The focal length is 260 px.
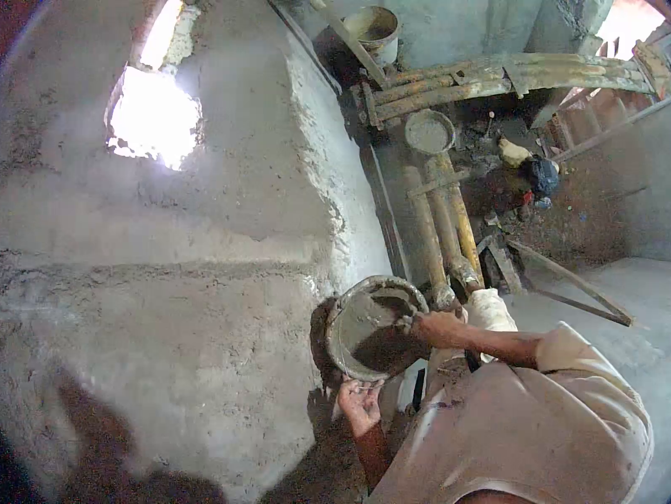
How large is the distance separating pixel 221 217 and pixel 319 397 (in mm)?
476

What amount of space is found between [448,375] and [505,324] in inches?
9.21

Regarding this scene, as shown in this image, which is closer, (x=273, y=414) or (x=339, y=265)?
(x=273, y=414)

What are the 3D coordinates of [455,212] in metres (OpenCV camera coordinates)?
(0.648, -0.220, 1.287)

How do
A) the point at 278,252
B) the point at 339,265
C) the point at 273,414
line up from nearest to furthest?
1. the point at 273,414
2. the point at 278,252
3. the point at 339,265

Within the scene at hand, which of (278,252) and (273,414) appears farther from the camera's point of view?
(278,252)

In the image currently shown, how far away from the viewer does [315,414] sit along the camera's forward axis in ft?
1.745

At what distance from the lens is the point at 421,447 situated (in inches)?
9.77

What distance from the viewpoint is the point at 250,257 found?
0.477 meters

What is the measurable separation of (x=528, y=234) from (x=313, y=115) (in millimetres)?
2536

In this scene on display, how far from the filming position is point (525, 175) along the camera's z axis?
87.73 inches

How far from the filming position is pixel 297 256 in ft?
2.117

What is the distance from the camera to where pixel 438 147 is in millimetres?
1193

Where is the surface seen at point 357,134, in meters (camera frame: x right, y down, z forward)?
(0.136, -0.773, 1.575)

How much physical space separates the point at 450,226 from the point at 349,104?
0.995 meters

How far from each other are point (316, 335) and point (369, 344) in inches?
5.64

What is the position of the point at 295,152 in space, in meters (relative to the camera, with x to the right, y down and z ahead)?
(-0.132, -0.318, 0.781)

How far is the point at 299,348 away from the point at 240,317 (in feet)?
0.642

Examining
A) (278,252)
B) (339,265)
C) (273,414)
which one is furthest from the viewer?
(339,265)

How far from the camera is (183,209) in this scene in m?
0.345

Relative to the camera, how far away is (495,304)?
2.248ft

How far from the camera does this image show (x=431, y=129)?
119.3 centimetres
